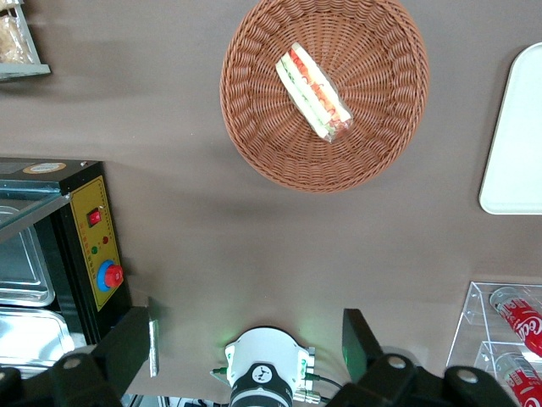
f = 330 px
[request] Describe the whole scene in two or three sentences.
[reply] A grey surface is seen from above, with a wrapped sandwich in a round woven basket near the top and a white tray at the right edge. A black appliance with a knob sits at the left, and red bottles lie in a clear holder at the lower right. Black gripper parts and a white piece of robotic equipment appear along the bottom.
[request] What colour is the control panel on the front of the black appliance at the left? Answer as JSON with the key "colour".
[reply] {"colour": "yellow"}
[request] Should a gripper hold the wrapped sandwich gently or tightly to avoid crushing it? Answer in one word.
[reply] Gently
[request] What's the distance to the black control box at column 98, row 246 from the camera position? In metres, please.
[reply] 0.579
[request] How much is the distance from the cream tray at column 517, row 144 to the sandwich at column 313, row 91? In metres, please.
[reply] 0.354
